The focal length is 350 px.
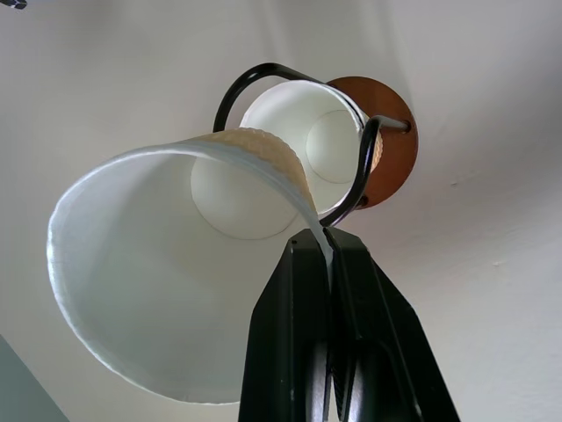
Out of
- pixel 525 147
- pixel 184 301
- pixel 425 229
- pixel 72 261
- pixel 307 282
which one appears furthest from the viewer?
pixel 425 229

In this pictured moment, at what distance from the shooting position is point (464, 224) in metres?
0.258

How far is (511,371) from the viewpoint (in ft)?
0.865

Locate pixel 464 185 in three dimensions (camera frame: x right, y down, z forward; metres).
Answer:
(0.134, -0.021, 0.252)

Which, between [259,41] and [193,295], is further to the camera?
[259,41]

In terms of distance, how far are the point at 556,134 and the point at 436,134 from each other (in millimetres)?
72

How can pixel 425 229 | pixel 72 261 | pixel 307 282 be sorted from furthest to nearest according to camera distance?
pixel 425 229
pixel 72 261
pixel 307 282

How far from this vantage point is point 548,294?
242 mm

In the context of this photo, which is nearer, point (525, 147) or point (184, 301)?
point (184, 301)

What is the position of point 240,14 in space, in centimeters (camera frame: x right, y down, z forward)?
(-3.6, -17.4, 29.8)

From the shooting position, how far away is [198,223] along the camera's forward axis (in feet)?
0.521

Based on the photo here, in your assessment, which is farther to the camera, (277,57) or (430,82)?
(277,57)

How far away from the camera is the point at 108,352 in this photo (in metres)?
0.091

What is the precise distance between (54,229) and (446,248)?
26.1 cm

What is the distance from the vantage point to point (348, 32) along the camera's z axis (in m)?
0.264

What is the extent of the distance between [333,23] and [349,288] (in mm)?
260

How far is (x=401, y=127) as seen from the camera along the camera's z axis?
255mm

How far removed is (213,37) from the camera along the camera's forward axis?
0.314 metres

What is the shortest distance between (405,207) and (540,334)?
133 mm

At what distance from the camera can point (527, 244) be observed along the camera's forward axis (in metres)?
0.241

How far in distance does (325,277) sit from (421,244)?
0.229m

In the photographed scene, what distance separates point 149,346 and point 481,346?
0.268 m

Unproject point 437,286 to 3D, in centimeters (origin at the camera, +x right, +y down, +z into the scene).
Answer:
(12.5, 5.8, 27.6)
